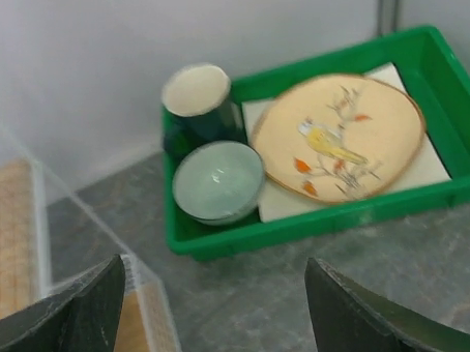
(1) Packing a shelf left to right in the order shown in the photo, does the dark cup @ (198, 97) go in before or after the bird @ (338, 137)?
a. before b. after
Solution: a
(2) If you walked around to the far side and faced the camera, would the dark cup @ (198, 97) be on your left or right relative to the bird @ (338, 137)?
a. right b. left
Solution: a
